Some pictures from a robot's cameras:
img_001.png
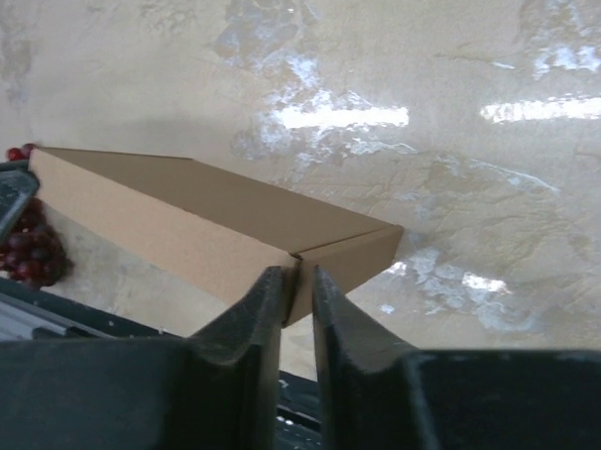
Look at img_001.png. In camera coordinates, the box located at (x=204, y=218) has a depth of 6.5 inches.
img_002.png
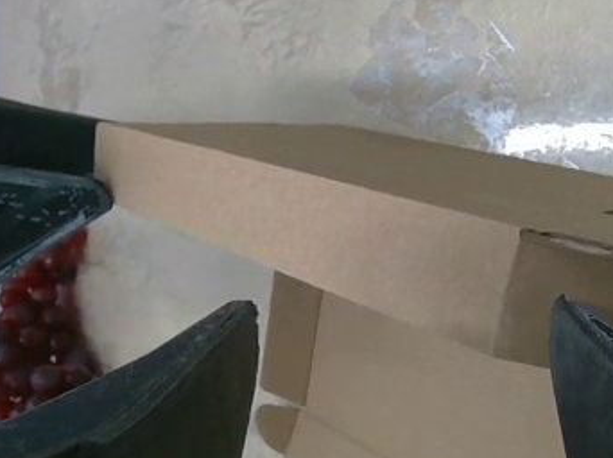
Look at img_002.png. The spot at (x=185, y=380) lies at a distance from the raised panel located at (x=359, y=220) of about 3.5 inches.
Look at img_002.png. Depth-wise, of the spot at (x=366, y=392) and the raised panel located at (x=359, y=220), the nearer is the raised panel located at (x=359, y=220).
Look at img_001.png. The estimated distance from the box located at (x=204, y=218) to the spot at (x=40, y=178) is 5.6 inches.
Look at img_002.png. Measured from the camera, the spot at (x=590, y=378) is 4.3 inches away.
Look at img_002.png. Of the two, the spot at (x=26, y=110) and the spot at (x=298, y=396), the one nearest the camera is the spot at (x=26, y=110).
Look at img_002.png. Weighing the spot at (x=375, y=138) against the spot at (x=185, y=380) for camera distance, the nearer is the spot at (x=185, y=380).
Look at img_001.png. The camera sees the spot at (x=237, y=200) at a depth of 8.6 inches.
